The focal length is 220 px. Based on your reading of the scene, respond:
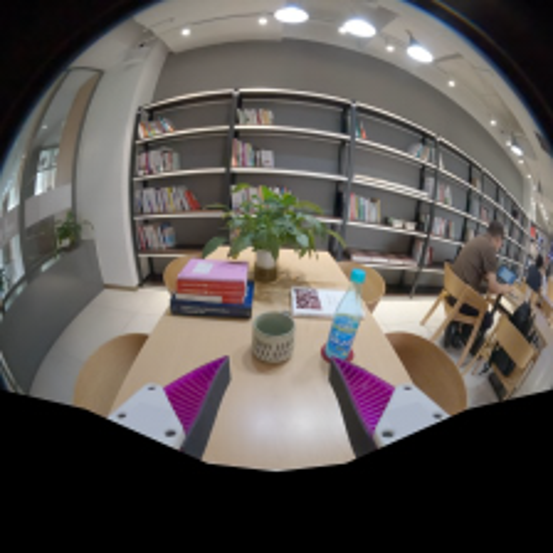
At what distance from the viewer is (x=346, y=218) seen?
187.3 cm

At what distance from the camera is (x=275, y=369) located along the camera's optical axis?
0.46m

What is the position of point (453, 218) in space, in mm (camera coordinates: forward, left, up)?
(2111, -2402, 784)

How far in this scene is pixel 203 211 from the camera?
1945 mm

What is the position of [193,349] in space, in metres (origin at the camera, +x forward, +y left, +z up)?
(0.490, 0.209, -0.184)

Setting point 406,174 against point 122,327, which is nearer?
point 122,327

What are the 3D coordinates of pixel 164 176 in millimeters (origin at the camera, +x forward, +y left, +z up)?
(1752, 1118, 980)

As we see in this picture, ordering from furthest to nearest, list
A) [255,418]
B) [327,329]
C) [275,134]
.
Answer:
[275,134] > [327,329] > [255,418]

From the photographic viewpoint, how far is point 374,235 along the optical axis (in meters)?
2.29

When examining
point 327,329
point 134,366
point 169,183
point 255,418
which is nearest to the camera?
point 255,418

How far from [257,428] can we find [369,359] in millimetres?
327

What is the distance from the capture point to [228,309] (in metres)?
0.61

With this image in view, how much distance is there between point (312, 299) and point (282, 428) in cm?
45.5

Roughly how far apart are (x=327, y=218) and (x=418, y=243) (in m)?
1.22

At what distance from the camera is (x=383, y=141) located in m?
1.80

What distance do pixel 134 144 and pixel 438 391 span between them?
2.78 meters

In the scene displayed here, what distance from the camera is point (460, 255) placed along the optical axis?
51.70 inches

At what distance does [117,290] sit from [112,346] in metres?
2.13

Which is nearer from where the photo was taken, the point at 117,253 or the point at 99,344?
the point at 99,344

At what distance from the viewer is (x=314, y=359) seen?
0.49 metres

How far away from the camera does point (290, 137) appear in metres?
1.83

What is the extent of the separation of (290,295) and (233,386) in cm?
43.1

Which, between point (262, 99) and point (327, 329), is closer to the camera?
point (327, 329)
